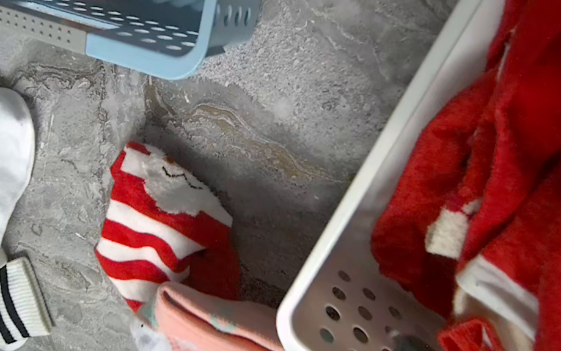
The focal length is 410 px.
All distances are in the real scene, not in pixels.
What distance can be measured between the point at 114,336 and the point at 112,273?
0.336 feet

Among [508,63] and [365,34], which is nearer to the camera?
[508,63]

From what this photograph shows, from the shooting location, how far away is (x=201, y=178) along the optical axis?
0.281 m

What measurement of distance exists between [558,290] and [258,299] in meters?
0.184

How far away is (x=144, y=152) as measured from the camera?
25.3 cm

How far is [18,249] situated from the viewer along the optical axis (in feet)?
1.190

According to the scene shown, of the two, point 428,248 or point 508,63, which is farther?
point 428,248

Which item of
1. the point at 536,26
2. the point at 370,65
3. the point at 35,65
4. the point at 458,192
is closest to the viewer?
the point at 536,26

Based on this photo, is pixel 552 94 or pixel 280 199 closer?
pixel 552 94

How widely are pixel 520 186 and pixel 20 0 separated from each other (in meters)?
0.262

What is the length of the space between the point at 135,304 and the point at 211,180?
0.098 metres

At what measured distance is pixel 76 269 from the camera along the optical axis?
34.2 cm

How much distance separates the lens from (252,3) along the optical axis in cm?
21.8

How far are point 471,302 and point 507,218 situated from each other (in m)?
0.036

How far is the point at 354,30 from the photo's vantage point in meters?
0.228

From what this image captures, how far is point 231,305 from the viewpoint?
0.231 meters

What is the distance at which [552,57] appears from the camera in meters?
0.149

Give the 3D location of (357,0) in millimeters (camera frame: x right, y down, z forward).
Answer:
(39, -87, 223)

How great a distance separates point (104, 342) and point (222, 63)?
0.257 metres

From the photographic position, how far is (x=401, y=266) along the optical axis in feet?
0.786

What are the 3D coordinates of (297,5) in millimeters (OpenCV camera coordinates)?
(8, -91, 232)

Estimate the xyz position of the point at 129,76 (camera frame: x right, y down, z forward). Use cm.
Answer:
(-10.9, -6.7, 27.5)

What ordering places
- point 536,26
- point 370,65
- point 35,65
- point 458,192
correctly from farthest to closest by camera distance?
point 35,65, point 370,65, point 458,192, point 536,26
